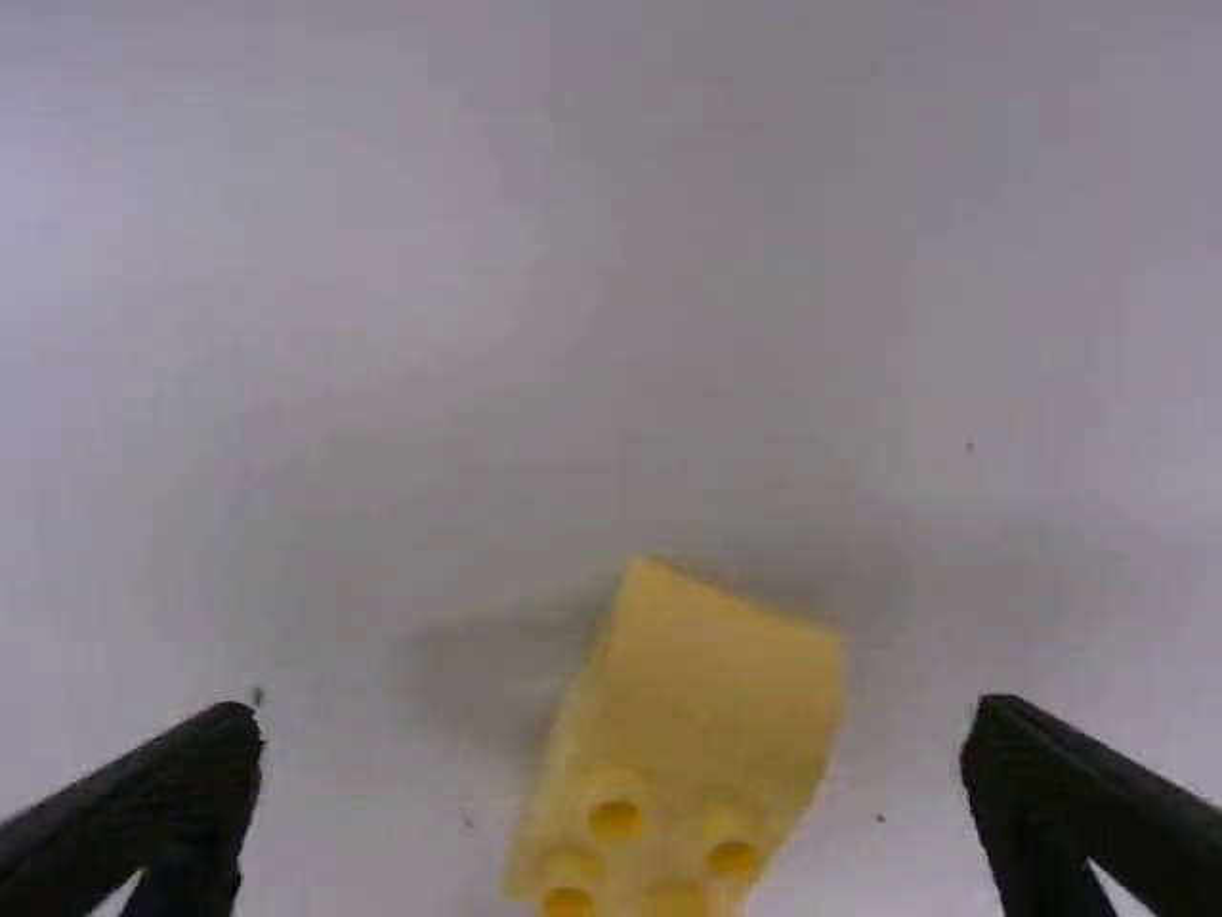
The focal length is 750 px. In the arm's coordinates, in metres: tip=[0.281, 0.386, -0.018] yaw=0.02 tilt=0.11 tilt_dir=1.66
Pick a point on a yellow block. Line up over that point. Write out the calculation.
Yellow block: pixel (715, 688)
Where the gripper would land: (618, 742)
Gap right in the image ≈ 0.012 m
Gap up in the image ≈ 0.008 m
Image right, in the arm's axes = (cos(yaw), sin(yaw)) = (cos(0.02), sin(0.02)) = (1.000, 0.020)
Image up, in the arm's axes = (-sin(yaw), cos(yaw)) = (-0.020, 1.000)
Move = gap right * image right + gap up * image up = 0.012 * (1.000, 0.020) + 0.008 * (-0.020, 1.000) = (0.012, 0.008) m
New position = tip + move = (0.281, 0.386) + (0.012, 0.008) = (0.293, 0.394) m
Distance to move = sqrt(0.012^2 + 0.008^2) = 0.014 m
Lined up already (within 0.02 m)? 0.014 < 0.02, so yes
